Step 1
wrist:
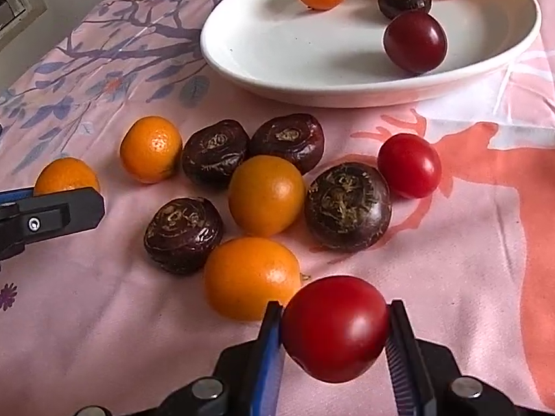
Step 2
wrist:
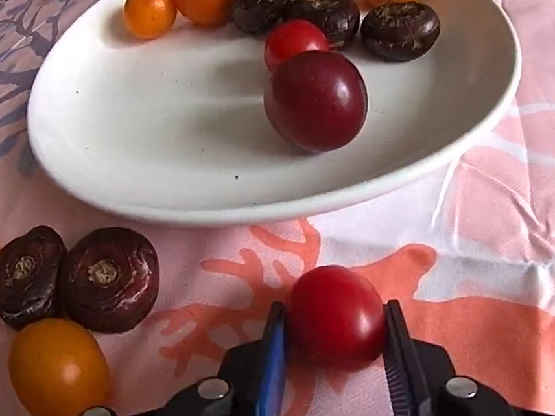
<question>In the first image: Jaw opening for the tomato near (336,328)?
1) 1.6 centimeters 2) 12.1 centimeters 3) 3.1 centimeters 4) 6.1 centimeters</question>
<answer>3) 3.1 centimeters</answer>
